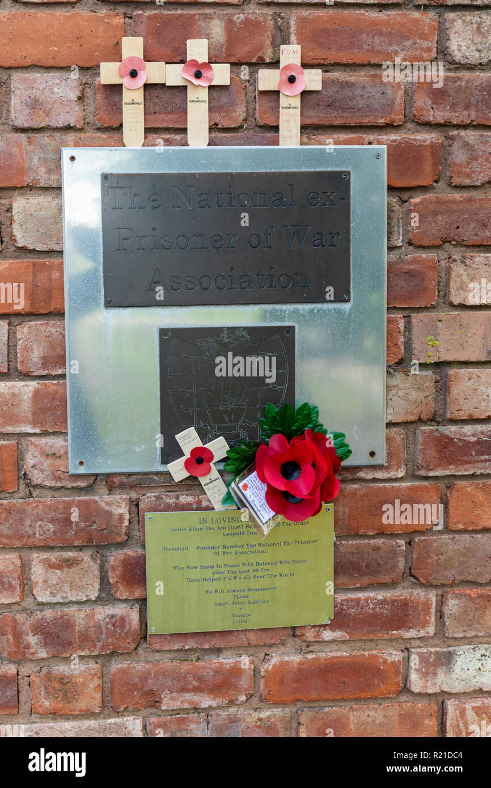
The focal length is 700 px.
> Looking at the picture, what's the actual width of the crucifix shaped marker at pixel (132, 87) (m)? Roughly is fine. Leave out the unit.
0.09
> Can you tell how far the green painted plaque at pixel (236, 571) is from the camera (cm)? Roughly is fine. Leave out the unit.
107
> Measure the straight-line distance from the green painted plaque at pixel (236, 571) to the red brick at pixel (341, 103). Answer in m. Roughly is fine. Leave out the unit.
0.72
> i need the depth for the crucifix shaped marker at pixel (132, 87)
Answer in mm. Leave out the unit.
1012
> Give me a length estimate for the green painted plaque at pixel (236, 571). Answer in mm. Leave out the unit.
283
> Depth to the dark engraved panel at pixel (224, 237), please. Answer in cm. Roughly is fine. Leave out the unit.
104
